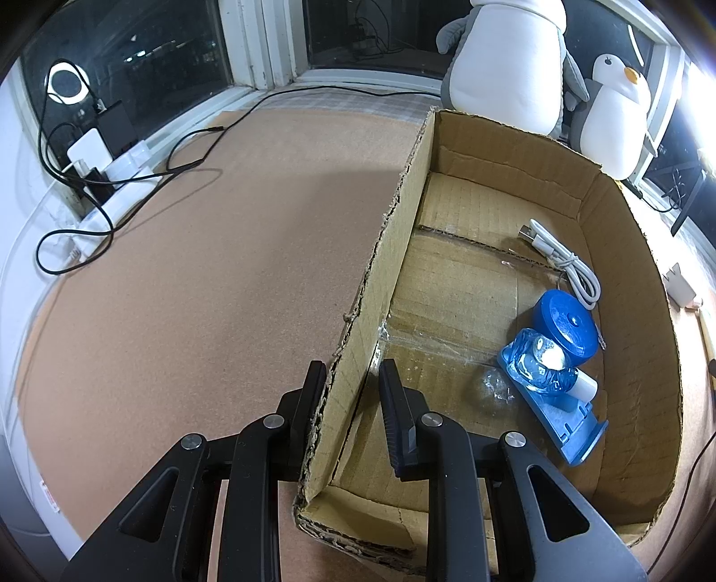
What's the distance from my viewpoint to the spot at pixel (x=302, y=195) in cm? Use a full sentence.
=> The camera is separated from the spot at pixel (x=302, y=195) by 20.9 cm.
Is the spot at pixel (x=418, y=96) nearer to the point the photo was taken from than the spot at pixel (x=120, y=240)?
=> no
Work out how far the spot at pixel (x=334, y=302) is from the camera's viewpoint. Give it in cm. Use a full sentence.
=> The spot at pixel (x=334, y=302) has a depth from the camera of 15.7 cm.
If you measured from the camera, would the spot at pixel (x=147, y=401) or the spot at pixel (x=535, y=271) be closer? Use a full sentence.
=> Between the spot at pixel (x=147, y=401) and the spot at pixel (x=535, y=271), the lens is nearest to the spot at pixel (x=147, y=401).
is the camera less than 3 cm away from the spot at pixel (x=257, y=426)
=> no
